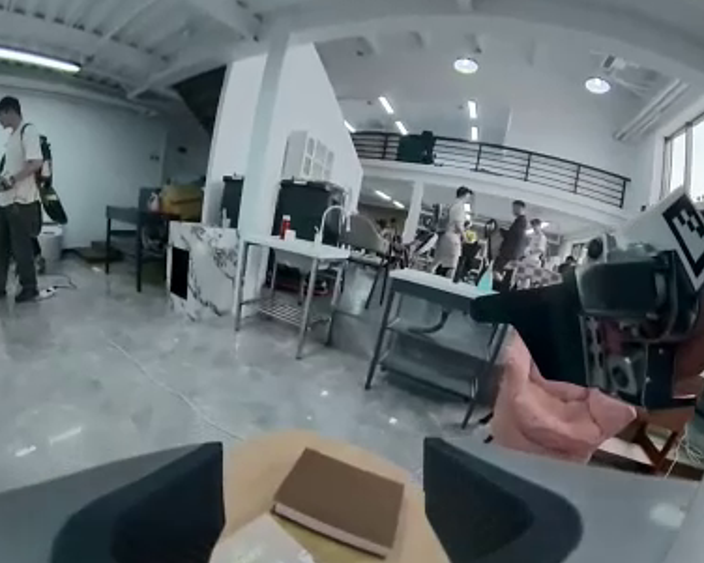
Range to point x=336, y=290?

2228 mm

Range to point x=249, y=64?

2698 mm

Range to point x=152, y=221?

2459 mm

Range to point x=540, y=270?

2552 mm

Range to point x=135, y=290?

2456 mm

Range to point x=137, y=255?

2440 mm

